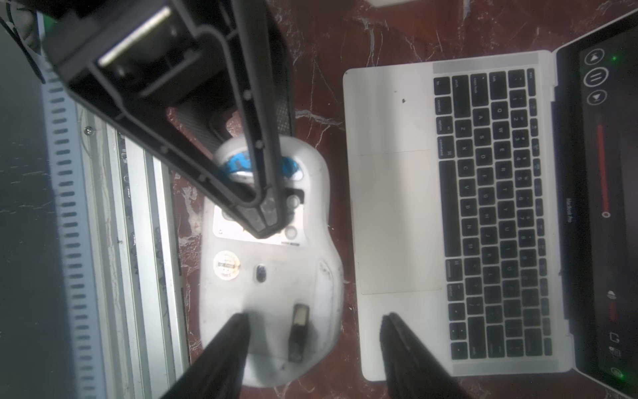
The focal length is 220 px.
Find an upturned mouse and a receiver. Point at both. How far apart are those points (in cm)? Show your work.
Upturned mouse: at (269, 276), depth: about 9.4 cm
Receiver: at (298, 328), depth: about 9.1 cm
Offset in the image plane: about 2.2 cm
Depth offset = 9.4 - 9.1 = 0.3 cm
Total distance = sqrt(offset in the image plane^2 + depth offset^2) = sqrt(2.2^2 + 0.3^2) = 2.2 cm
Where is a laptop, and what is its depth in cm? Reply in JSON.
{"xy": [393, 221], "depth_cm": 23.5}
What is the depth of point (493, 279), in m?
0.230
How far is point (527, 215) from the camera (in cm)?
22.8
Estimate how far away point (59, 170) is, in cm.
25.4
